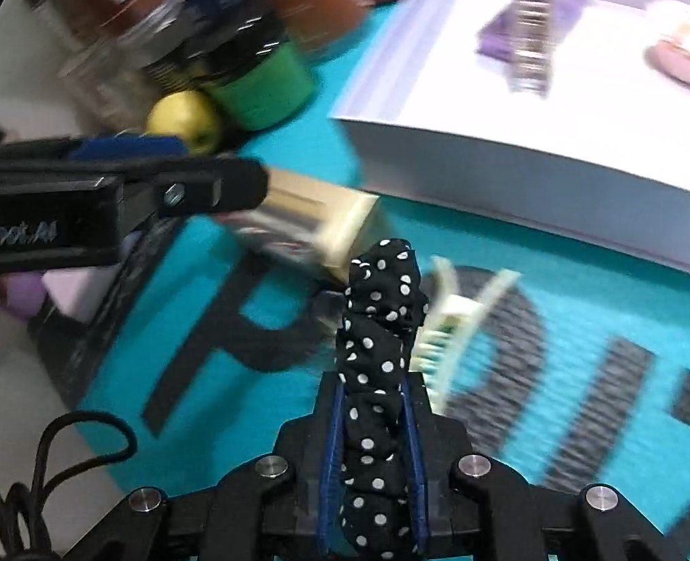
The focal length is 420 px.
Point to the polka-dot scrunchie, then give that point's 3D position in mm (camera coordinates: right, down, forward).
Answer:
(378,387), at (9, 29, 111)

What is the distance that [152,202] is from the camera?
10.2 cm

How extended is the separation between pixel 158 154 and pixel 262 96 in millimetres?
104

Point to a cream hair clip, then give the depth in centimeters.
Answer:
(456, 326), 17.1 centimeters

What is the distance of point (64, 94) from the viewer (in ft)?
1.004

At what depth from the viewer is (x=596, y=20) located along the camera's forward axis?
0.220 m

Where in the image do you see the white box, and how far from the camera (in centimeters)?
[551, 170], 14.7 centimeters

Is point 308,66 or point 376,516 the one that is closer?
point 376,516

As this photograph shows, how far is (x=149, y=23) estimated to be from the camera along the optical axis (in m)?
0.237

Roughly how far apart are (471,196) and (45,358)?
369 millimetres

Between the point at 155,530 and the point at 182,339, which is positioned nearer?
the point at 155,530

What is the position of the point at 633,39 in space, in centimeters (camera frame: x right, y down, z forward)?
(19.8, -16.8, 20.4)

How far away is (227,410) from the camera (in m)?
0.213

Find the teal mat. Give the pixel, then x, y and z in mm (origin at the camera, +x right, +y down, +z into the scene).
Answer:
[619,421], at (117, 62, 144)

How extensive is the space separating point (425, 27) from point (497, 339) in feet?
0.660

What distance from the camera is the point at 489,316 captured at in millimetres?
184

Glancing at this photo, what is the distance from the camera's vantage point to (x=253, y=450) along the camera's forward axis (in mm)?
199

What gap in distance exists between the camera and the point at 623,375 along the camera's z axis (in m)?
0.151

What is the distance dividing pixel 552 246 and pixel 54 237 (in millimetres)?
196

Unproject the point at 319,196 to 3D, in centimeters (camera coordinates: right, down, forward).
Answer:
(-1.2, -3.8, 18.7)

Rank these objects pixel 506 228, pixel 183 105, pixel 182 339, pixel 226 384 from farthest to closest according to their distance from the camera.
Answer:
pixel 183 105
pixel 182 339
pixel 226 384
pixel 506 228
